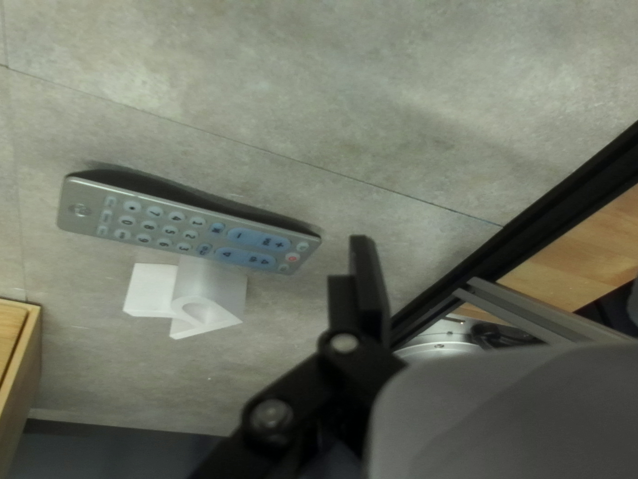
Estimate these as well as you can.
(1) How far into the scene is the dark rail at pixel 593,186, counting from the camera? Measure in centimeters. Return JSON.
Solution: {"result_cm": 27.5}
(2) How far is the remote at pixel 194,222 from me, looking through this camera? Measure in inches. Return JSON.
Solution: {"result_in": 11.1}
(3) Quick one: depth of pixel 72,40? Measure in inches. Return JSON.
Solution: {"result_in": 8.6}
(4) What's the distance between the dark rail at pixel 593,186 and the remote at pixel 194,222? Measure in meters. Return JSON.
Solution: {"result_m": 0.234}
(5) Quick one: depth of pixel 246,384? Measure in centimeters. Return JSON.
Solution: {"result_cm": 57.6}
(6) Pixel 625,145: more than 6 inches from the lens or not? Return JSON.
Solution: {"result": true}
